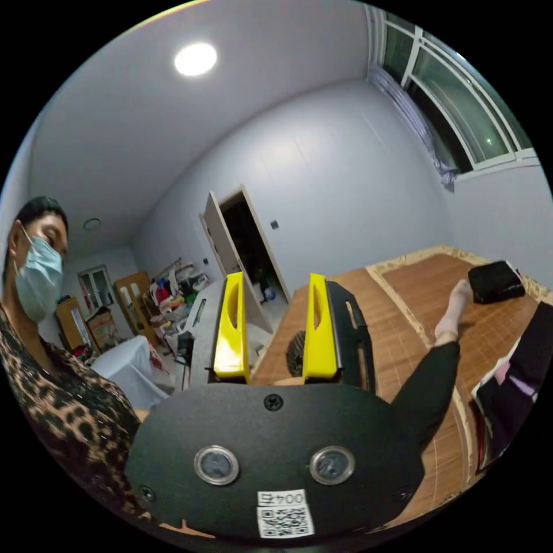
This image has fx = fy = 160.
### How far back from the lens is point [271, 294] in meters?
3.90 meters

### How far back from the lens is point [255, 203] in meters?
2.36 meters

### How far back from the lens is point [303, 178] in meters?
2.01 meters

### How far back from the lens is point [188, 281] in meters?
2.75 meters

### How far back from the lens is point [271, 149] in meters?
2.02 meters

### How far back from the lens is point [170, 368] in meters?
2.22 meters

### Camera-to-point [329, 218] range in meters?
2.05 meters

